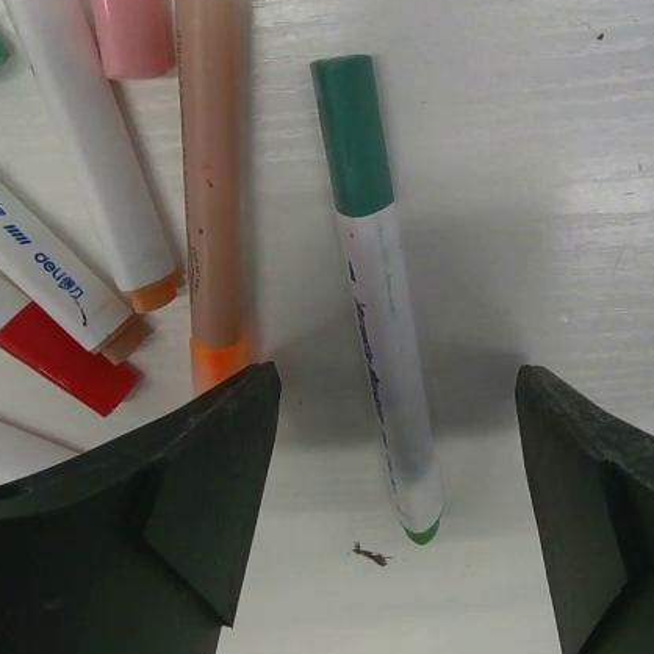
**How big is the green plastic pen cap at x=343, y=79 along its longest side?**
Roughly 0.030 m

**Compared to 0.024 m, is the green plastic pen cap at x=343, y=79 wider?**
No

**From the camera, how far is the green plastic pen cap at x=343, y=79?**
Roughly 0.115 m

